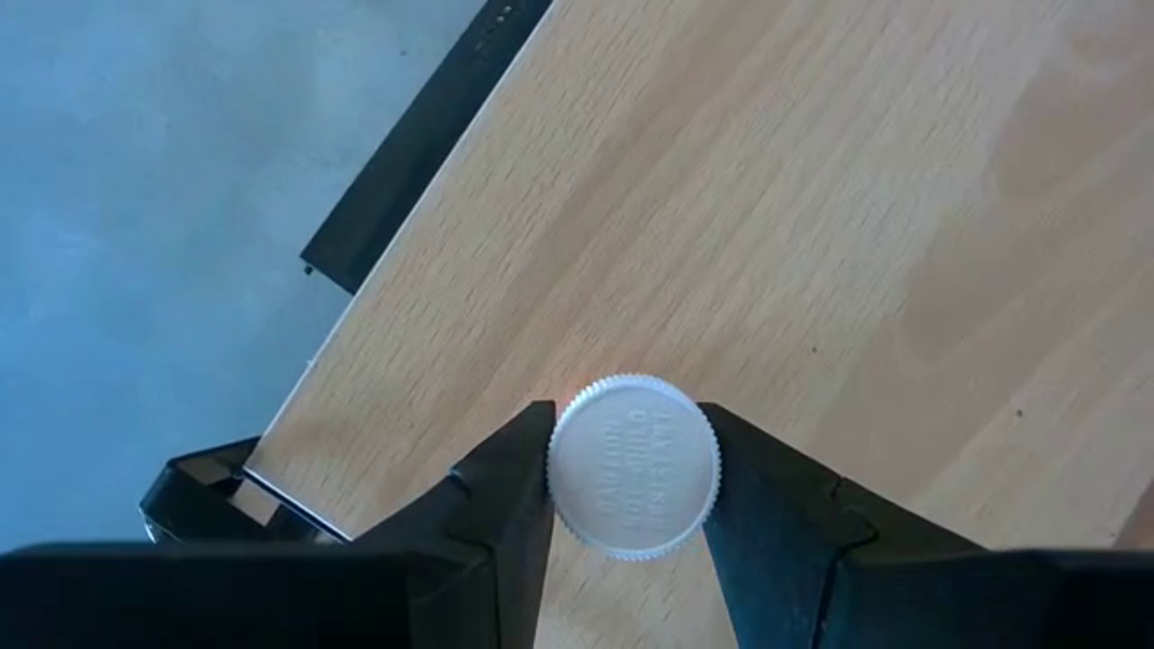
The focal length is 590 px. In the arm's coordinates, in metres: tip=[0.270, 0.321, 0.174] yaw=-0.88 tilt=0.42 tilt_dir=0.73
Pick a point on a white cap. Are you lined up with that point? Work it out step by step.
White cap: pixel (631, 464)
Where the gripper would land: (634, 431)
Error right in the image ≈ -0.002 m
Error up in the image ≈ -0.002 m
Image right, in the arm's axes = (cos(yaw), sin(yaw)) = (cos(-0.88), sin(-0.88)) = (0.637, -0.771)
Image up, in the arm's axes = (-sin(yaw), cos(yaw)) = (0.771, 0.637)
Move = error right · image right + error up · image up = -0.002 · (0.637, -0.771) + (-0.002) · (0.771, 0.637) = (-0.003, 0.000) m
New position = tip + move = (0.270, 0.321) + (-0.003, 0.000) = (0.267, 0.321) m
Distance to move = √((-0.003)² + 0.000²) = 0.003 m
Lined up (within 0.02 m)? 0.003 < 0.02, so yes
